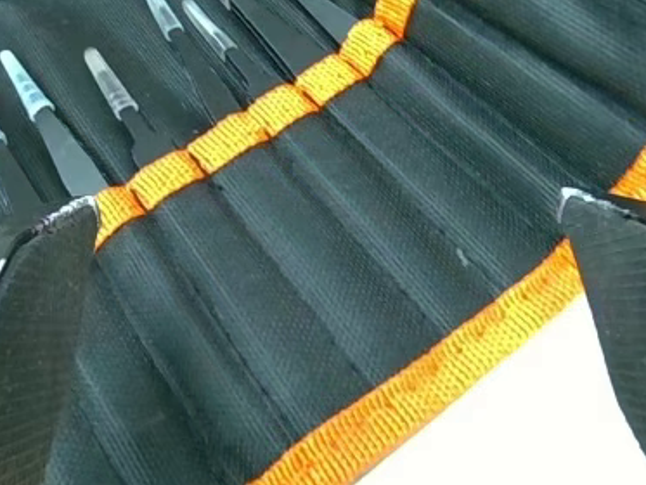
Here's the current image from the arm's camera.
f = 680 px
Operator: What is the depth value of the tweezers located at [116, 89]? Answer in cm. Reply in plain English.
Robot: The depth of the tweezers located at [116, 89] is 16.2 centimetres.
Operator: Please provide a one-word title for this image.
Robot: Toolkit
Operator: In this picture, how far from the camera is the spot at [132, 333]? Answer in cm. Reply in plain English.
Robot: The spot at [132, 333] has a depth from the camera of 13.8 centimetres.
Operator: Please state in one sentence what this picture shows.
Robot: The picture shows a close view of a black fabric roll with orange trim, holding several slim dark tools in its pockets, between two dark gripper fingers.
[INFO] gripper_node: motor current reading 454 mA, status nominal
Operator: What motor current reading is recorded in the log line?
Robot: 454 mA
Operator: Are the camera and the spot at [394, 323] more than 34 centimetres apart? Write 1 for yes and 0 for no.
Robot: 0
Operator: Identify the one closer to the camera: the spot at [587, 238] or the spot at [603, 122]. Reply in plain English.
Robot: Of the two, the spot at [587, 238] and the spot at [603, 122], the one nearest the camera is the spot at [587, 238].
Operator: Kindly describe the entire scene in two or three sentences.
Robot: A black fabric pouch with a row of narrow pockets and orange edging lies across most of the view, with a white surface visible at the lower right. Several slim dark tools with pale, translucent tips protrude from the pockets at the upper left. Two dark gripper fingers extend into the view from the left and right sides.
